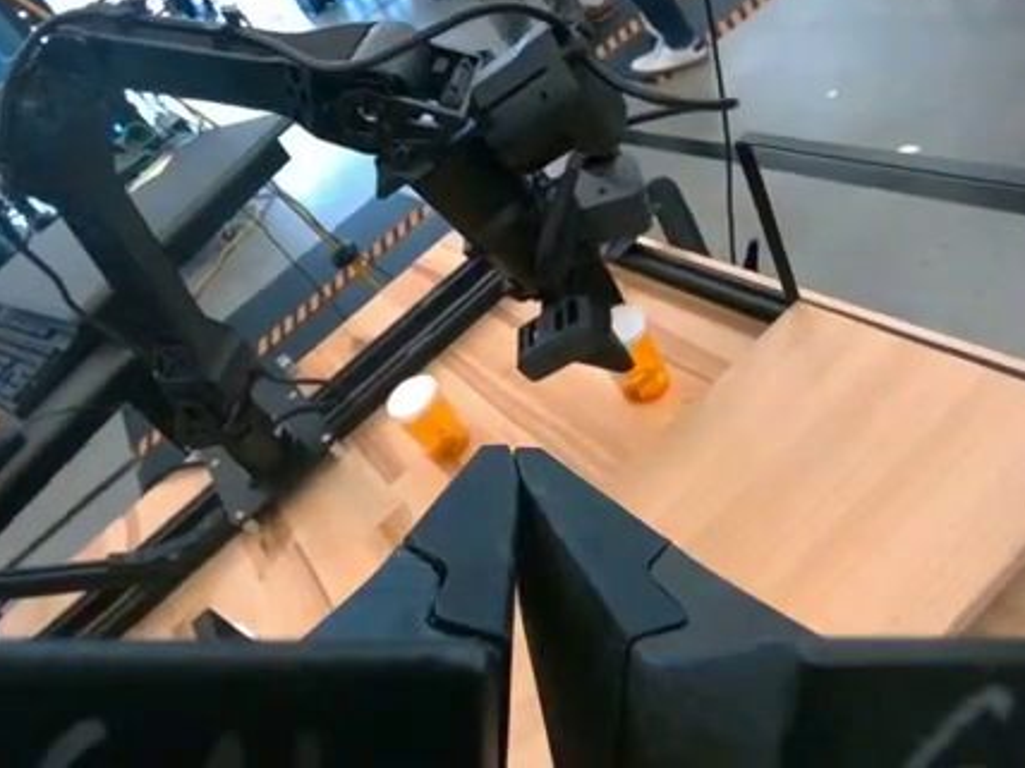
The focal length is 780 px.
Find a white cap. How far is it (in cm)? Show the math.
Position in the image: (410, 400)
Opposite edges: (392, 418), (433, 378)
Size in pixels = √((433 - 392)² + (418 - 378)²) = 57 px
Real size ≈ 4.7 cm
Distance from the camera = focal length · real size / size in pixels = 780 · 4.7 / 57 = 64.3 cm
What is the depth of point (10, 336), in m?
1.25
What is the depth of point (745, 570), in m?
0.41
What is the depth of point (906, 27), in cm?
229.5
